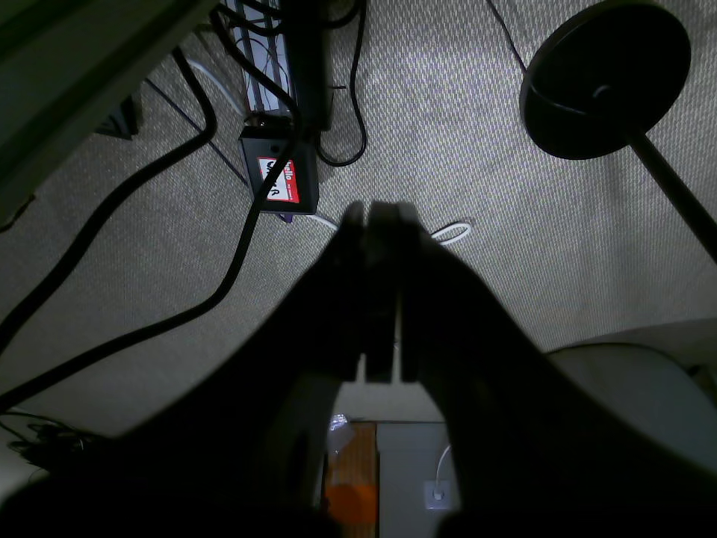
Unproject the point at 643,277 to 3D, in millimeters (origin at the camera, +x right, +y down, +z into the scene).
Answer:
(636, 19, 867)

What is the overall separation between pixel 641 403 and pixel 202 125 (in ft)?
3.76

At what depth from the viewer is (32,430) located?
5.044ft

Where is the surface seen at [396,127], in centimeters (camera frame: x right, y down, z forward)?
(5.9, -21.6, 62.4)

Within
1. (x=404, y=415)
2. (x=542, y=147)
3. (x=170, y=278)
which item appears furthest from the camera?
(x=404, y=415)

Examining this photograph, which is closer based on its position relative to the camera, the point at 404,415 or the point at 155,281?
the point at 155,281

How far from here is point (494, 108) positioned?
592mm

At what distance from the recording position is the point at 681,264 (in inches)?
32.78

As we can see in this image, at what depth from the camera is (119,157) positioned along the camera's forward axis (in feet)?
2.26

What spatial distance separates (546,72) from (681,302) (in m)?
0.75

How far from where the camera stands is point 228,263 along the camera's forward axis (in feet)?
2.89

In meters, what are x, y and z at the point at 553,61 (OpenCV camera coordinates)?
(0.255, -0.272, 0.518)

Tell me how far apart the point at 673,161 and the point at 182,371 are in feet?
4.28

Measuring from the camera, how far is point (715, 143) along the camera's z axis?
2.016 feet

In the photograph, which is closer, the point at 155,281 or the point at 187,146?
the point at 187,146

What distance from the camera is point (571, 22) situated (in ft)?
1.61

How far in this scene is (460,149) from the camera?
64.5 centimetres

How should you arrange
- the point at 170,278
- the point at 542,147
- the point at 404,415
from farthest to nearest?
the point at 404,415 → the point at 170,278 → the point at 542,147

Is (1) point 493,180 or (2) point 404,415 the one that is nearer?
(1) point 493,180

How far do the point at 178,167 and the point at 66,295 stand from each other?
521 millimetres

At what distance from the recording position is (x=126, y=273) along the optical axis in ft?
2.99

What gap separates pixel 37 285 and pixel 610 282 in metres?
1.25

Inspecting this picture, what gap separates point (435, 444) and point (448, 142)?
1.24 metres
